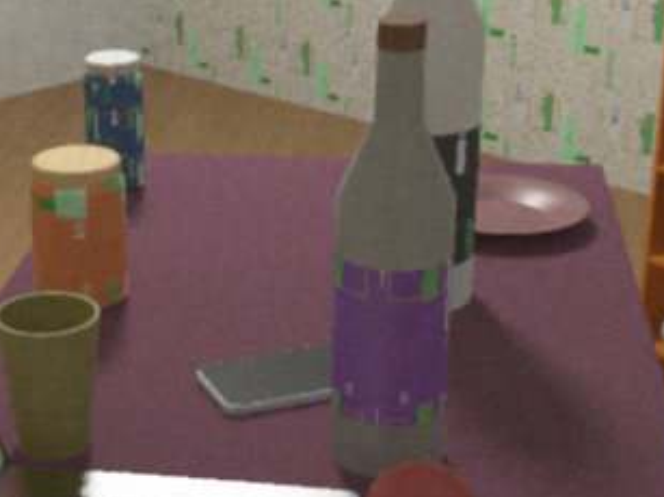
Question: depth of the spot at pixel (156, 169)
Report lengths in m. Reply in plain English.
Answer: The z-distance from the camera to the spot at pixel (156, 169) is 1.579 m.

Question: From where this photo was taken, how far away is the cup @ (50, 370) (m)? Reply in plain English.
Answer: From the look of it, the cup @ (50, 370) is 0.958 m from the camera.

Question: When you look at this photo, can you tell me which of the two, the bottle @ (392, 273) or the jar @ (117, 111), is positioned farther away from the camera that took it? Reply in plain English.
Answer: In this photo, of the bottle @ (392, 273) and the jar @ (117, 111), the more distant one is the jar.

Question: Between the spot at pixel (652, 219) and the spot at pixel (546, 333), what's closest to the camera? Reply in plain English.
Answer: Of the spot at pixel (652, 219) and the spot at pixel (546, 333), the one in front from the camera's view is the spot at pixel (546, 333).

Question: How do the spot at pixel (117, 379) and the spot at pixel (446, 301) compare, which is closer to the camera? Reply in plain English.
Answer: Looking at the spot at pixel (117, 379) and the spot at pixel (446, 301), what sits nearer the lens is the spot at pixel (446, 301).

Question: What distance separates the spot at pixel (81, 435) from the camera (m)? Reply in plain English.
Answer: The distance from the camera to the spot at pixel (81, 435) is 0.996 m.

